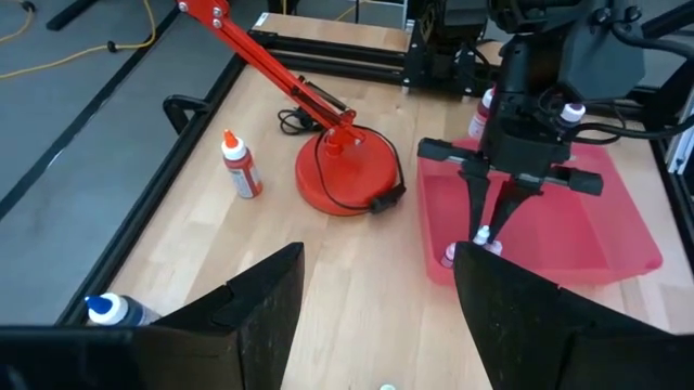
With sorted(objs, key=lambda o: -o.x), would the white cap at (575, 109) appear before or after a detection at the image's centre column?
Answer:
before
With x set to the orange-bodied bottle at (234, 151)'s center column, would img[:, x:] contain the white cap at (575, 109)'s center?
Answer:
yes
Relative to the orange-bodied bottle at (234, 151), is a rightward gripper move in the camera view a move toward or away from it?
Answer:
away from
